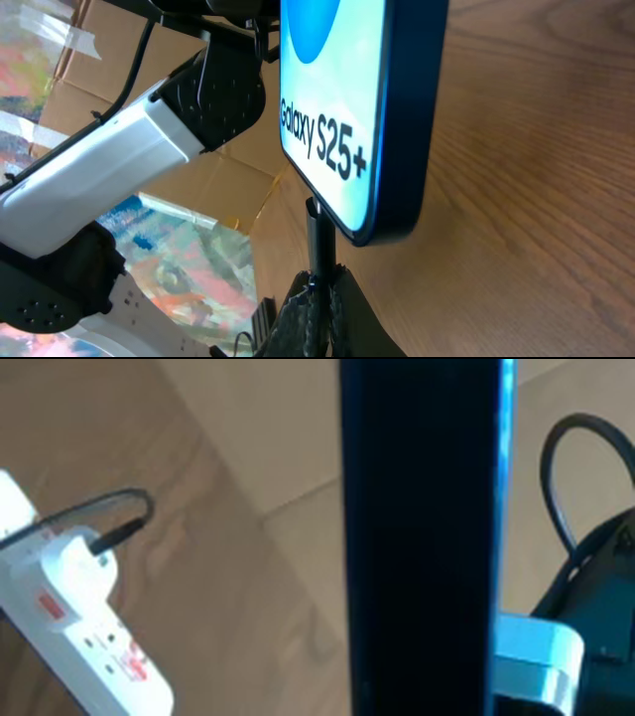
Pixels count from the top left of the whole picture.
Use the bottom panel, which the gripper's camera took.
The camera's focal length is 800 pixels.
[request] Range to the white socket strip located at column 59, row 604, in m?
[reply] approximately 0.504 m
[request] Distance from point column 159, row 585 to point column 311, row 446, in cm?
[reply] approximately 29.8 cm
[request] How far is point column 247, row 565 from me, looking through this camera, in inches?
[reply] approximately 34.9 in
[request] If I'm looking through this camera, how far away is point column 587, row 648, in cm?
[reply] approximately 25.4 cm
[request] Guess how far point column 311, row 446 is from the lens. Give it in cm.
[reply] approximately 93.3 cm
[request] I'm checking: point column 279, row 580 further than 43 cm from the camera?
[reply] yes
